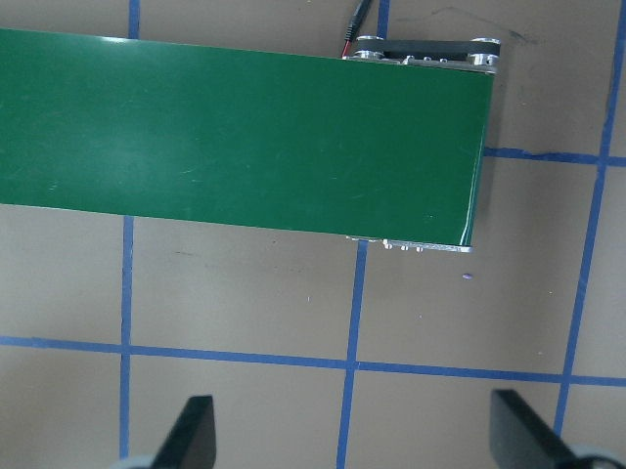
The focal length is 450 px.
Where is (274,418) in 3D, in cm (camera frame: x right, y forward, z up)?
(-4.7, 50.3, -20.6)

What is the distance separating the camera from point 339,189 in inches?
15.53

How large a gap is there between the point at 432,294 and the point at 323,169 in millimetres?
192

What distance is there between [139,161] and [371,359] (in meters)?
0.309

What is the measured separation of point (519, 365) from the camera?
1.630 ft

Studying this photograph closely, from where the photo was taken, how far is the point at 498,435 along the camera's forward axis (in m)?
0.138

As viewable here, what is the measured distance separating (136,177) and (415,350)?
33.2 centimetres

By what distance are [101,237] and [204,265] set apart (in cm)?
11.1

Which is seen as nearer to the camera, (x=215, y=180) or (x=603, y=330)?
(x=215, y=180)

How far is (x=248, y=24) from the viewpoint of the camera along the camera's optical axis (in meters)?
0.441

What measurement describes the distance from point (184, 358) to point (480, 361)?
12.74 inches

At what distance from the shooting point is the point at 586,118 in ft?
1.502

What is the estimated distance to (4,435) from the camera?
0.504m

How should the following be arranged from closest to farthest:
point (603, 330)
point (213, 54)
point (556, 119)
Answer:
point (213, 54)
point (556, 119)
point (603, 330)

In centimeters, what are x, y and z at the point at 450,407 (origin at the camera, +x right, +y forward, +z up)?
(14.9, 50.3, -19.4)

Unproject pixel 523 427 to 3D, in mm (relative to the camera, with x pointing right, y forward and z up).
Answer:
(55, 121, -52)

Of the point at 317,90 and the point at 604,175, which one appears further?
the point at 604,175

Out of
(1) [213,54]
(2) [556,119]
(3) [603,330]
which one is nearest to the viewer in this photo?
(1) [213,54]

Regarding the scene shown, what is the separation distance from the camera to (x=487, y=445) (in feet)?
1.676

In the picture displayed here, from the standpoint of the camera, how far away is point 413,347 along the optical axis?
0.492 m

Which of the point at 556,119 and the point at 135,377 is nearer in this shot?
the point at 556,119

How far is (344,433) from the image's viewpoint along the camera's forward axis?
507 millimetres
